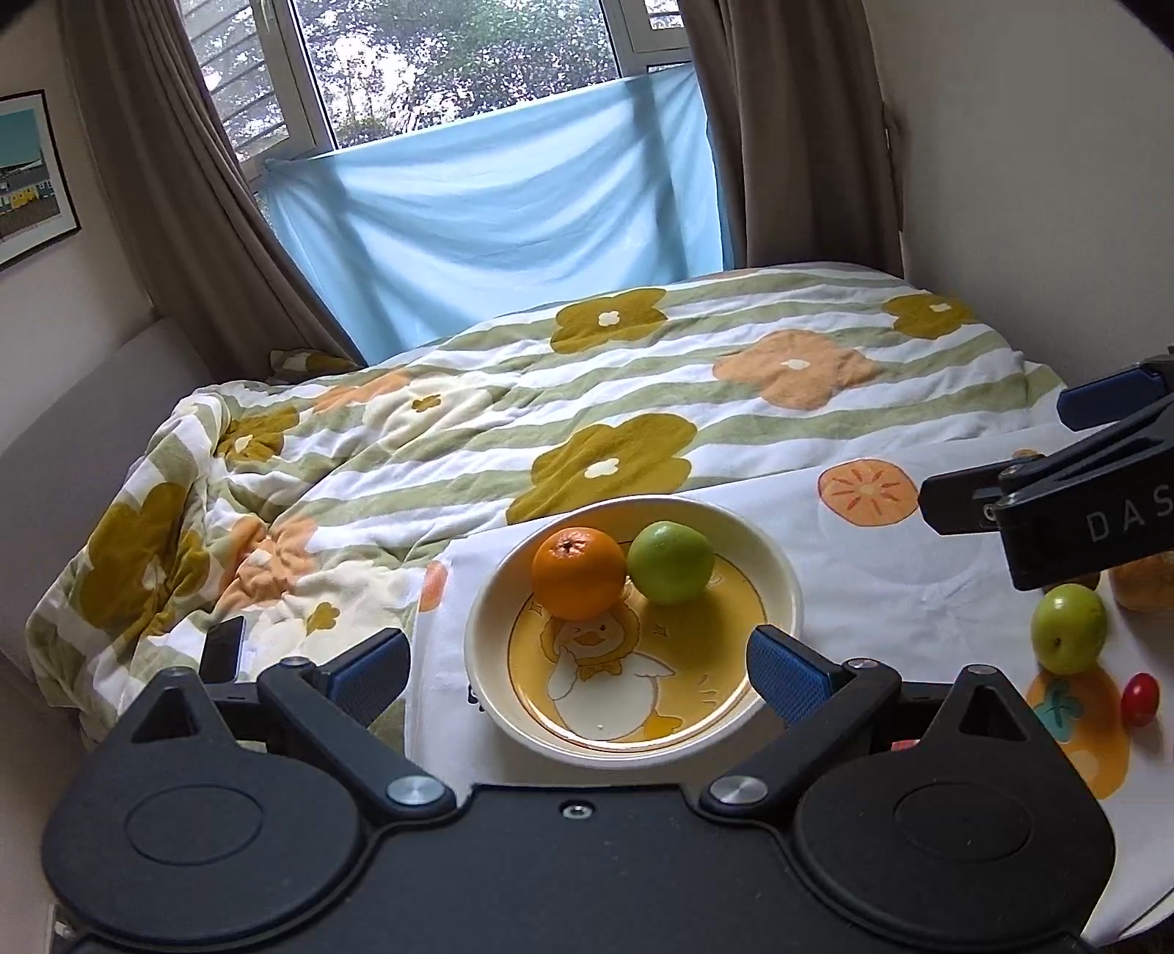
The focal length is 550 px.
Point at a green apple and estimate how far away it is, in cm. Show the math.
Location: (671, 562)
Endpoints: (631, 545), (708, 583)
Apparent size = sqrt((708 - 631)**2 + (583 - 545)**2) = 86 px
Actual size ~ 5.2 cm
Depth = focal length * actual size / apparent size = 550 * 5.2 / 86 = 33.3 cm
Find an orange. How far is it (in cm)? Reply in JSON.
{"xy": [577, 573], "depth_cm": 32.7}
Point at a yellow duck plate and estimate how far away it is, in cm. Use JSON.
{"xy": [789, 587], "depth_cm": 29.7}
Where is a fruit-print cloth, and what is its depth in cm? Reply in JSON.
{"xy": [917, 580], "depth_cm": 31.3}
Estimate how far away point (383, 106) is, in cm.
119.1
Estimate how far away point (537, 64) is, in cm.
117.1
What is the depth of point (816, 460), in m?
0.70
